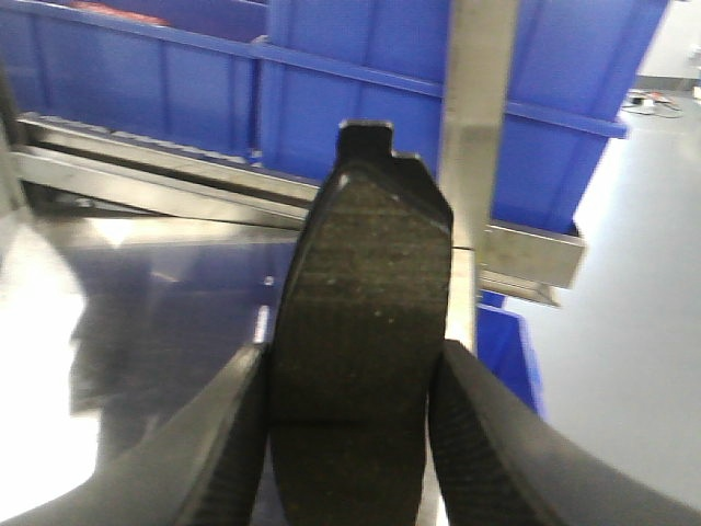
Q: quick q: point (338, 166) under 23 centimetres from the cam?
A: Yep
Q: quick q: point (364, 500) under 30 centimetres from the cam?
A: Yep
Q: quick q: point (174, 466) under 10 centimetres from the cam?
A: Yep
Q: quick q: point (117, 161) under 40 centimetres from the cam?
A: Nope
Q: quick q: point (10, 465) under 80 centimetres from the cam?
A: Yep
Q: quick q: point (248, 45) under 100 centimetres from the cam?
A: Yep
